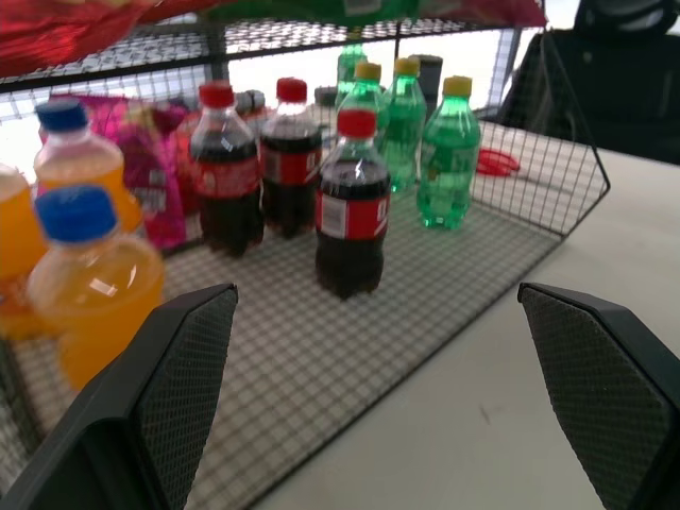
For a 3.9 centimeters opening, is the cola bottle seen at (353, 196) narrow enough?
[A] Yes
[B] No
B
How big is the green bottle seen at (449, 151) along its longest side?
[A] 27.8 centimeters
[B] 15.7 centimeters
B
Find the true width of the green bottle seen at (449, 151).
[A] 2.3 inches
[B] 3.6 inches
A
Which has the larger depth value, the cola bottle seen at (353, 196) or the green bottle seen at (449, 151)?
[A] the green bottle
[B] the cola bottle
A
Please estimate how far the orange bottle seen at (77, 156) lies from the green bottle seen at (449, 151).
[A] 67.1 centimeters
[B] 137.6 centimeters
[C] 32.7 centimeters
C
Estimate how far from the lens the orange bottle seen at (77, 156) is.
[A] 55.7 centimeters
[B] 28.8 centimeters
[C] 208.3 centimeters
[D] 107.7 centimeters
B
